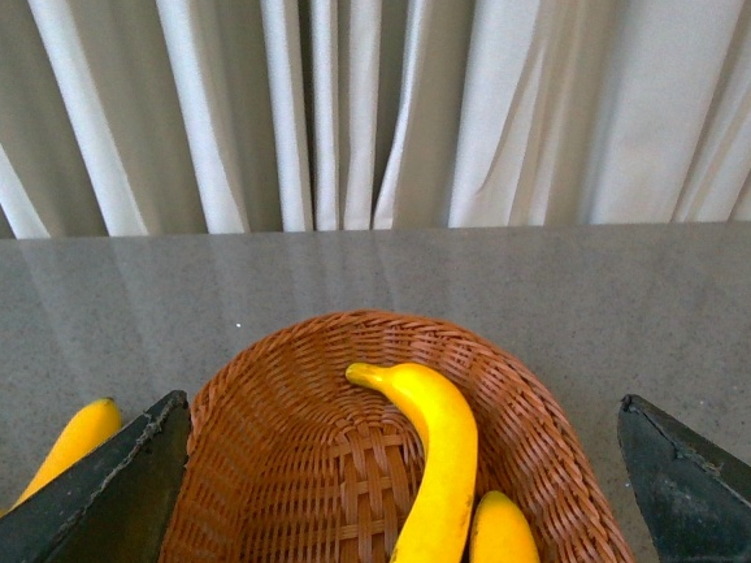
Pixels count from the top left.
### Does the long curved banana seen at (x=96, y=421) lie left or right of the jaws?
Left.

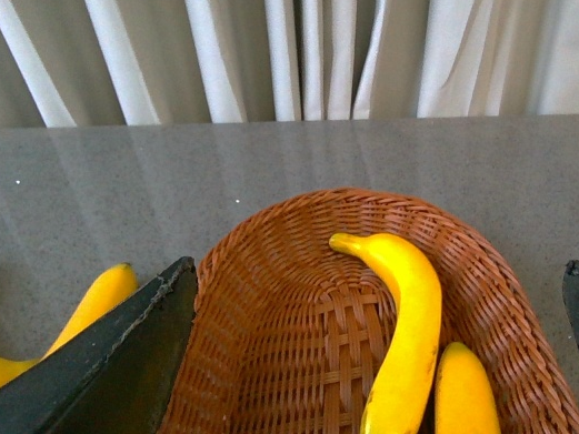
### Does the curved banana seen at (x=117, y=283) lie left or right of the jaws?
Left.

